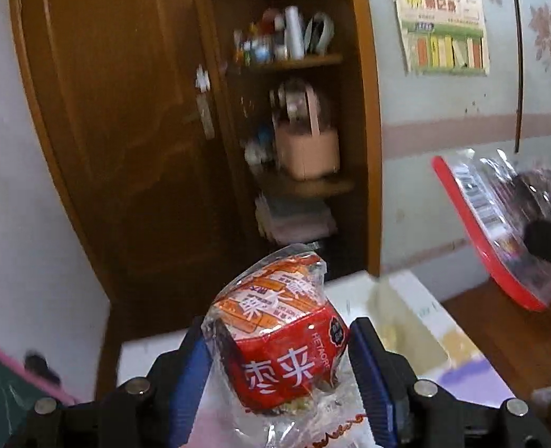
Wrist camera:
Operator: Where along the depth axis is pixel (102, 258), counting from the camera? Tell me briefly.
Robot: 1.6 m.
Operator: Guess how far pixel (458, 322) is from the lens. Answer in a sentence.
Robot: Its depth is about 1.3 m.
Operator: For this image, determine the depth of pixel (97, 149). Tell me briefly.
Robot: 1.3 m.
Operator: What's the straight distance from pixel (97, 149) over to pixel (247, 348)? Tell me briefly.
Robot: Roughly 1.5 m in a straight line.
